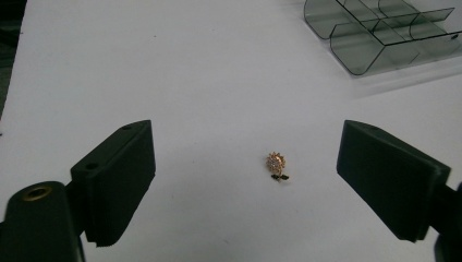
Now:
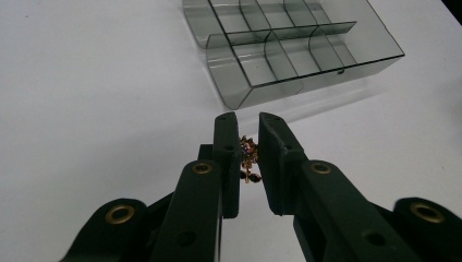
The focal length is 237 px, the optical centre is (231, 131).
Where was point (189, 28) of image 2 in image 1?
[310, 29]
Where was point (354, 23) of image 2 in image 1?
[452, 9]
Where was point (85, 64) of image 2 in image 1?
[251, 53]
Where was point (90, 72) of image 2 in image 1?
[255, 57]
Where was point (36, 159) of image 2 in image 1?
[237, 104]
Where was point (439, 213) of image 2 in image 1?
on the gripper
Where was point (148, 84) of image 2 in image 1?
[293, 63]
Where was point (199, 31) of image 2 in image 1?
[320, 29]
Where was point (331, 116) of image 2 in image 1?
[446, 82]
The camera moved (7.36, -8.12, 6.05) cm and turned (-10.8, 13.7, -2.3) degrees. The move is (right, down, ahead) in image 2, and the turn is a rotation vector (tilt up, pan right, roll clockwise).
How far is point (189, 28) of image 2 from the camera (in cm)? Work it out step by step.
Same point in image 1: (310, 29)
Lens distortion: small
With the camera's turn undone = (310, 29) rotated by (10.8, -13.7, 2.3) degrees = (260, -20)
Shift in x = 260 - 189 = 71 px
Pixels from centre = 260 - 231 = 29 px
Depth = (focal length * move right - pixels from centre * move ahead) / shift = (237 * 7.36 - 29 * 6.05) / 71 = (1744.32 - 175.45) / 71 = 1568.87 / 71 = 22.1 cm
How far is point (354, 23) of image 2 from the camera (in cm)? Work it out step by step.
Same point in image 1: (452, 9)
Lens distortion: small
With the camera's turn undone = (452, 9) rotated by (10.8, -13.7, 2.3) degrees = (385, -18)
Shift in y = -18 - 23 = -41 px
Pixels from centre = -18 - 131 = -149 px
Depth = (focal length * move down - pixels from centre * move ahead) / shift = (237 * (-8.12) - (-149) * 6.05) / (-41) = (-1924.44 - (-901.45)) / (-41) = -1022.99 / (-41) = 25.0 cm
